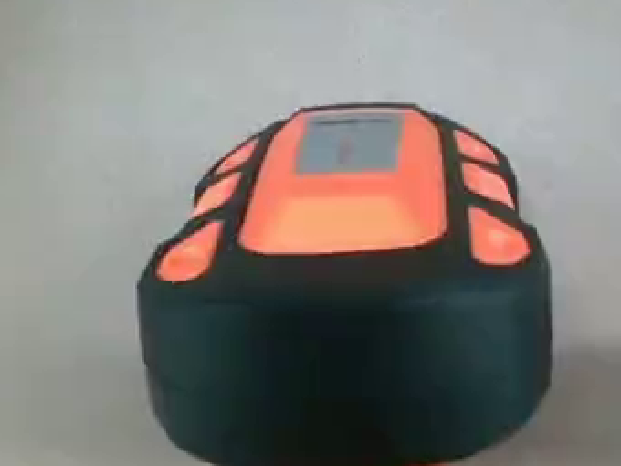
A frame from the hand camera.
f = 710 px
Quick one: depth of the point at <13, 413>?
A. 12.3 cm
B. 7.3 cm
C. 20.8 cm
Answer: C.
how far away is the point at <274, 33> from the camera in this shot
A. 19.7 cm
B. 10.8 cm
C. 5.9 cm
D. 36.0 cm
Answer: A.
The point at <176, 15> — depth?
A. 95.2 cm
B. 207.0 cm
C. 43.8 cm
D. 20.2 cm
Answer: D.
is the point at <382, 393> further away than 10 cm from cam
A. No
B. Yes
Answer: A.
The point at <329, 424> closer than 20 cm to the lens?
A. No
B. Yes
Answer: B.
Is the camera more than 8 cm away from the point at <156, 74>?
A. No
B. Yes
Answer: B.
